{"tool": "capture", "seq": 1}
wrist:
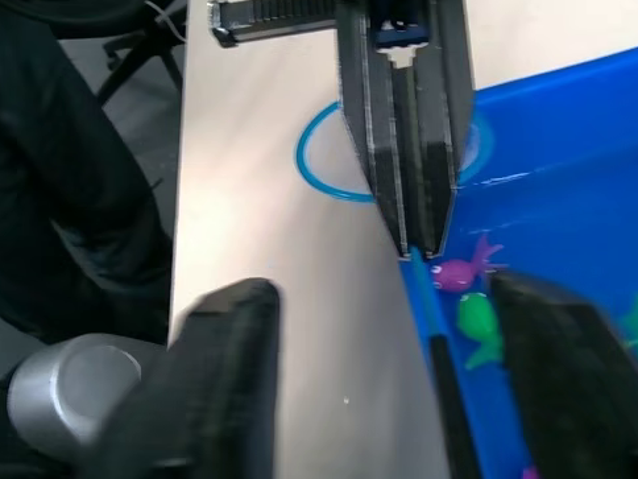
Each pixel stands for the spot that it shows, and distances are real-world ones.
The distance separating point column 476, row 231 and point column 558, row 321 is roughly 0.209m.
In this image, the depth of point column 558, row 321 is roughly 0.070m.
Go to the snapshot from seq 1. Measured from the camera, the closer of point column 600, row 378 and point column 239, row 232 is point column 600, row 378.
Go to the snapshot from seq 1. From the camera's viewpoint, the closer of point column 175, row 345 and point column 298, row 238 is point column 175, row 345.
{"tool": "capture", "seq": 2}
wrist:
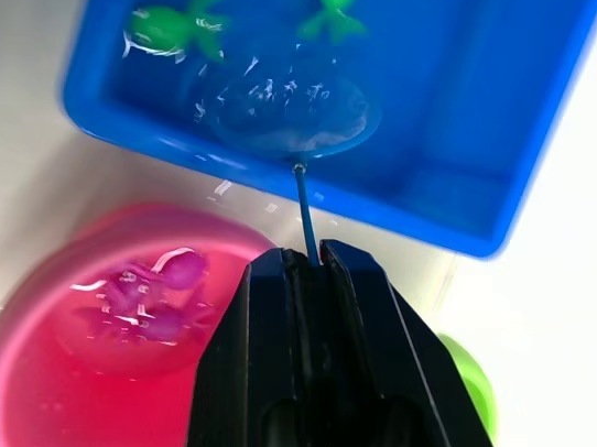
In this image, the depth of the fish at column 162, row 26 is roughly 0.163m.
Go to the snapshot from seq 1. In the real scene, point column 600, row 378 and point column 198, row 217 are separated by 0.316m, point to point.
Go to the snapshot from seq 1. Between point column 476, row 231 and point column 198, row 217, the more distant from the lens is point column 198, row 217.
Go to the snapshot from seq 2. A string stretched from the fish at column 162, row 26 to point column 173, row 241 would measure 0.085m.
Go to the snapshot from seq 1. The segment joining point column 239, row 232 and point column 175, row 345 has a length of 0.268m.
